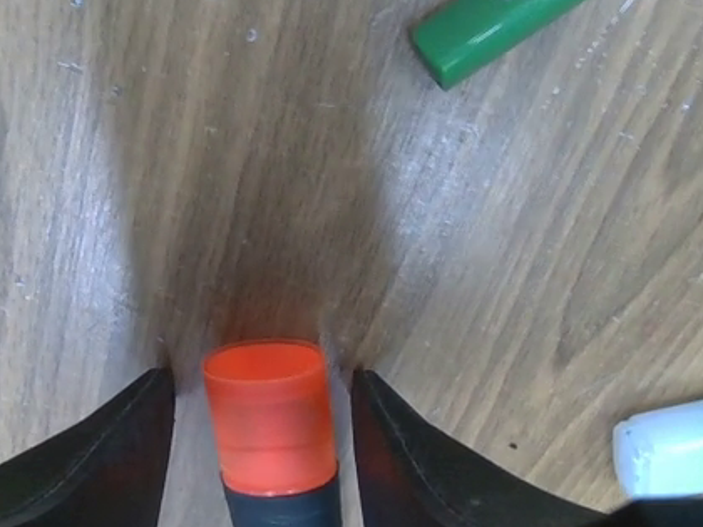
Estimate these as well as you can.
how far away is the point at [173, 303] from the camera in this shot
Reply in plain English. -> Maybe 0.138 m.
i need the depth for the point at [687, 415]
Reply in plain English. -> Approximately 0.155 m.
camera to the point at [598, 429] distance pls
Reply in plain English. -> The camera is 0.165 m from the point at [598, 429].
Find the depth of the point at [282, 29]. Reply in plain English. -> The camera is 0.117 m from the point at [282, 29].
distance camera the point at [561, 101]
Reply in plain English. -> I'd estimate 0.128 m.
